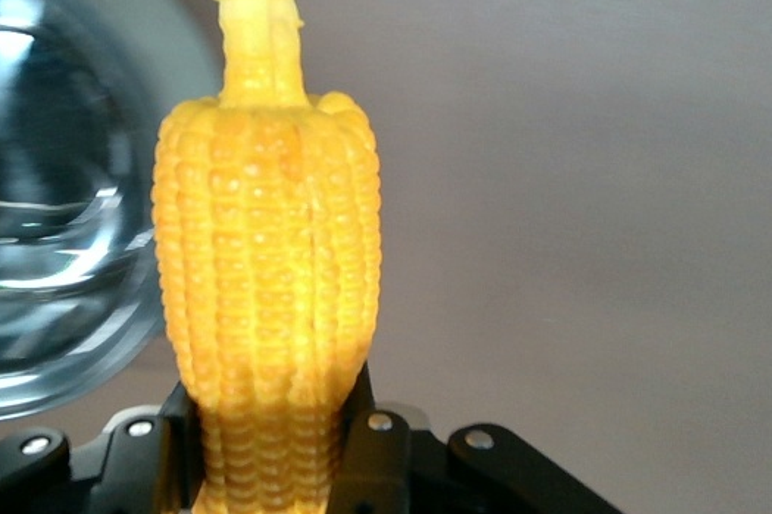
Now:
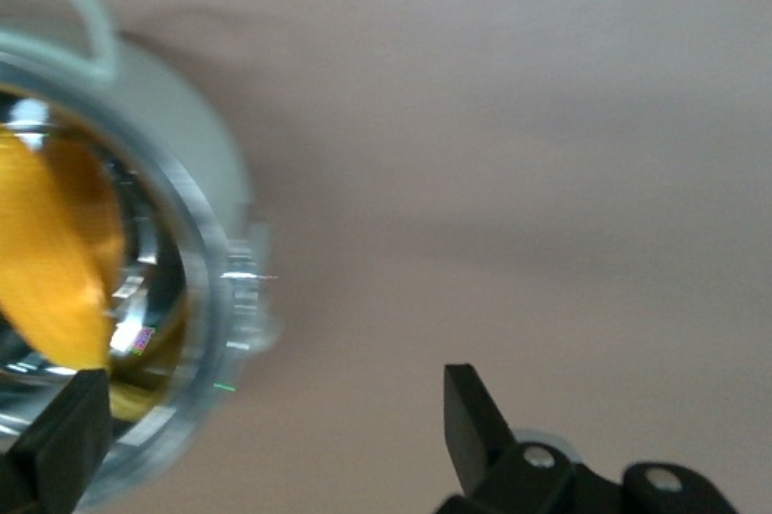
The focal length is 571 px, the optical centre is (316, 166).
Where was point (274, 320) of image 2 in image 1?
hidden
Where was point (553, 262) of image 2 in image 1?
[539, 199]
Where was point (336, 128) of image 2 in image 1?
[312, 46]
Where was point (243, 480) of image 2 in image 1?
hidden
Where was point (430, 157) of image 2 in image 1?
[411, 81]
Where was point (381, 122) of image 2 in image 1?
[360, 41]
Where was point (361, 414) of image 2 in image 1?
hidden
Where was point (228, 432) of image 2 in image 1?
hidden
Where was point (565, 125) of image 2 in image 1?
[556, 52]
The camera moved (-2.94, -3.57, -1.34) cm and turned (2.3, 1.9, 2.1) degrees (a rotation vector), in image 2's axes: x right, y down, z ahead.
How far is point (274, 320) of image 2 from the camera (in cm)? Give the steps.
In image 1: hidden, so can't triangulate
Depth ≈ 40.4 cm
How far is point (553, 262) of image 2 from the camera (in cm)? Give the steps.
In image 1: (539, 199)
Lens distortion: small
Without the rotation = (539, 199) rotated by (-2.3, -1.9, -2.1) degrees = (520, 214)
Shift in y = 214 - 262 = -48 px
Pixels from centre = 214 - 166 = 48 px
Depth = (focal length × move down - pixels from centre × move ahead) / shift = (571 × (-3.57) - 48 × (-1.34)) / (-48) = (-2038.47 - (-64.32)) / (-48) = -1974.15 / (-48) = 41.1 cm
